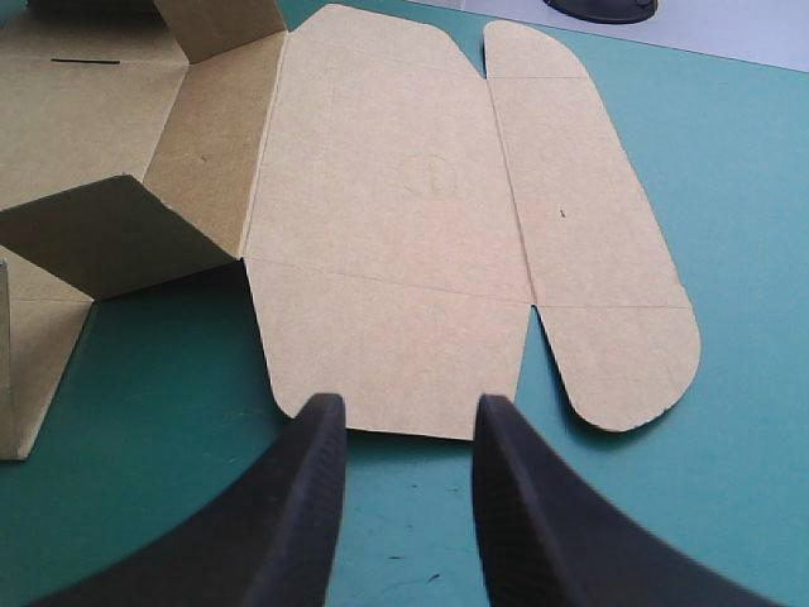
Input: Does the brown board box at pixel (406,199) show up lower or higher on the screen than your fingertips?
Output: higher
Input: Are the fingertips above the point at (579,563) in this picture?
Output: yes
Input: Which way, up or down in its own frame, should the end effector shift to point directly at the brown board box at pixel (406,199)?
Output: down
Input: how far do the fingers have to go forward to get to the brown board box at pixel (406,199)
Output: about 34 centimeters
